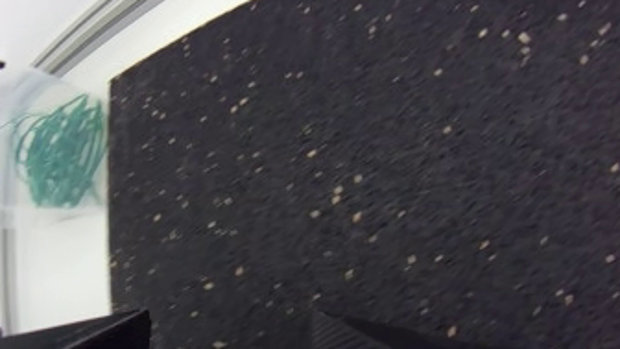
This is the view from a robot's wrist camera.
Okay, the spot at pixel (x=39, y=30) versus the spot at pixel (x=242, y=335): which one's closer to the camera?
the spot at pixel (x=242, y=335)
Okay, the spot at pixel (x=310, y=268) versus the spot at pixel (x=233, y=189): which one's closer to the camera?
the spot at pixel (x=310, y=268)
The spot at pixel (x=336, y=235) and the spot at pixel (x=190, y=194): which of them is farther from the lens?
the spot at pixel (x=190, y=194)
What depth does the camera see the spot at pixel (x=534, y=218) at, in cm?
21.9 cm
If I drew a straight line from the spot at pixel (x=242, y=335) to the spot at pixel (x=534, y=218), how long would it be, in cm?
22.7 cm
